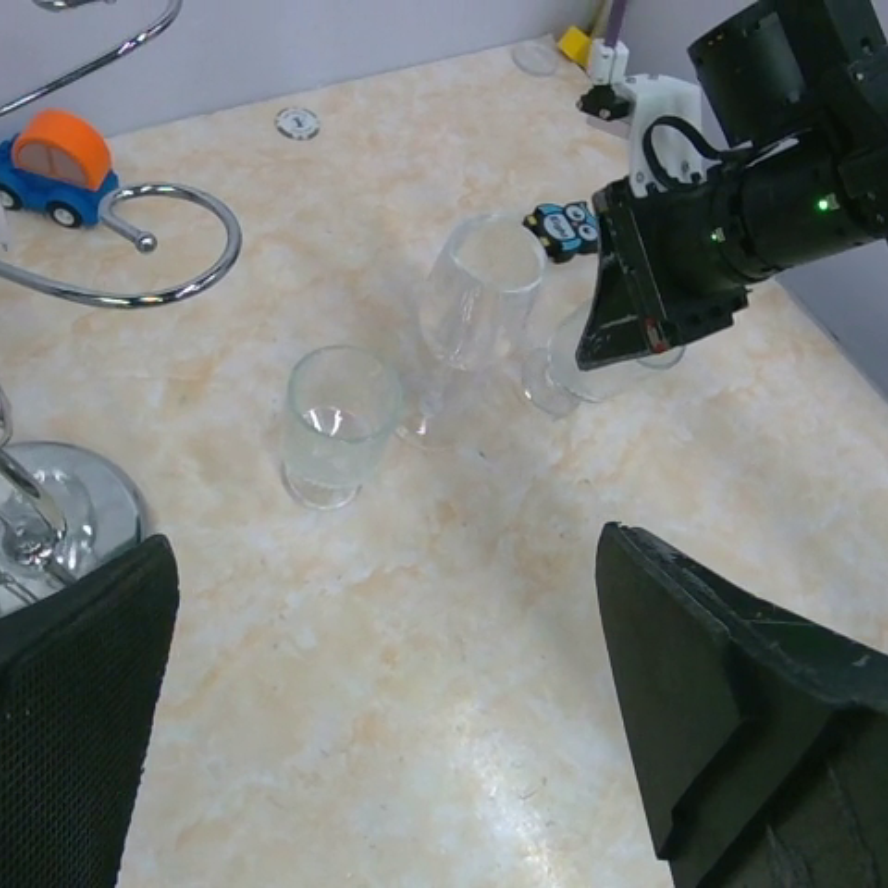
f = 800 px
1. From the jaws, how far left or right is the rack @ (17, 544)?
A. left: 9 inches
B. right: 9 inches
A. left: 9 inches
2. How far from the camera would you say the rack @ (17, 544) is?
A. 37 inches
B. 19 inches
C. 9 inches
B. 19 inches
